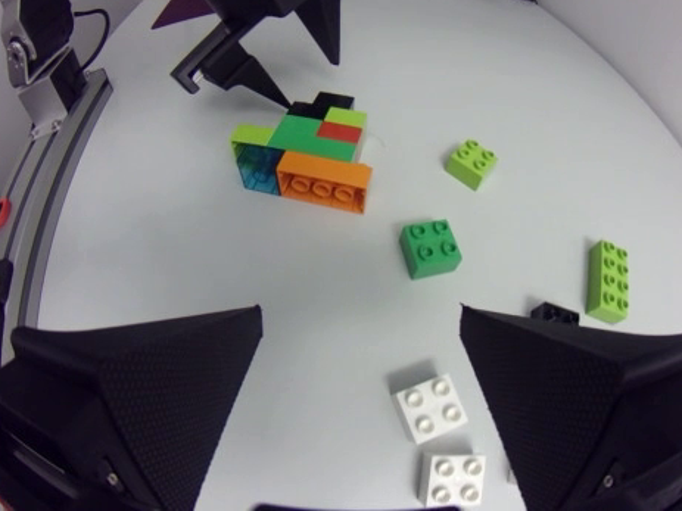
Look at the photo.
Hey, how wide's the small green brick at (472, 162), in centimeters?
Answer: 3.0 cm, roughly.
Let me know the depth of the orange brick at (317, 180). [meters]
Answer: Somewhere near 0.226 m.
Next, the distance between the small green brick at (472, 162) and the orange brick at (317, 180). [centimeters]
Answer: Approximately 12.2 cm.
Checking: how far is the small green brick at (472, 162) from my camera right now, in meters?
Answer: Estimated at 0.254 m.
